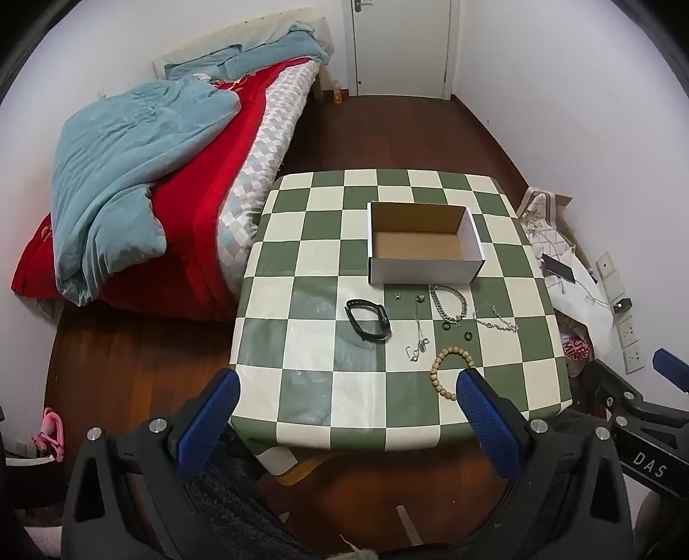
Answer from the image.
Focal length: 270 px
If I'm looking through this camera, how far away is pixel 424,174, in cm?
56.1 cm.

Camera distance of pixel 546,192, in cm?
70.8 cm.

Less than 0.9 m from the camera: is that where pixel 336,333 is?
Yes.

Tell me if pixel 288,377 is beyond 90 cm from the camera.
No.

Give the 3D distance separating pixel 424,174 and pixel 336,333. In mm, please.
429 mm.

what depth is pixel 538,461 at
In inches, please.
1.8 in.

